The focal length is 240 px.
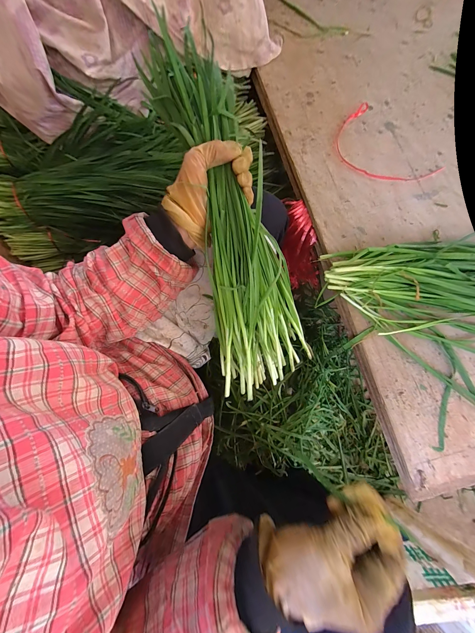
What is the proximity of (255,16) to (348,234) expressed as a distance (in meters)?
0.433

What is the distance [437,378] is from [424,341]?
0.053m

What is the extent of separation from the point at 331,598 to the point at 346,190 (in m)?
0.503

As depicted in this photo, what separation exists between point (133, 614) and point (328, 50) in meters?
0.932

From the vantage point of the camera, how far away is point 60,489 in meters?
0.175

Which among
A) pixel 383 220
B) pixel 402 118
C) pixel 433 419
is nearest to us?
pixel 433 419

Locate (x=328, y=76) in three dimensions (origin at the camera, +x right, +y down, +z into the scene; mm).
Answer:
(181, -479, 480)

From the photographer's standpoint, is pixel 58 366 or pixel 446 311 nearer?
pixel 58 366

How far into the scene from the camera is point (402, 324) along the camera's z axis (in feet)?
1.148

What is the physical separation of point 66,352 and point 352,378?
708mm

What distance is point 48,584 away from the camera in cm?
14.2

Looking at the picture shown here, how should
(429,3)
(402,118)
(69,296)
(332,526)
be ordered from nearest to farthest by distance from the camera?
(332,526) → (69,296) → (402,118) → (429,3)

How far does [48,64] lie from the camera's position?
0.390m

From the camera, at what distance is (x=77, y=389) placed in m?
0.223

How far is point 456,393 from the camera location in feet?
1.107

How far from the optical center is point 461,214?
40.9 centimetres

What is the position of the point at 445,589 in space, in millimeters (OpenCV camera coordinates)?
(280, 367, 323)

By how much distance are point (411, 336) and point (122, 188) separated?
1.962 feet

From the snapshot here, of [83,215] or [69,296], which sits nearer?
[69,296]

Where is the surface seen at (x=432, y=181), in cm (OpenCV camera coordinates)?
(34.1, -23.7, 42.1)

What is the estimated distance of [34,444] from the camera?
16.8 centimetres

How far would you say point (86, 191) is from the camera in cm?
50.1

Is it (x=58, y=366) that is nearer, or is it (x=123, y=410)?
(x=58, y=366)
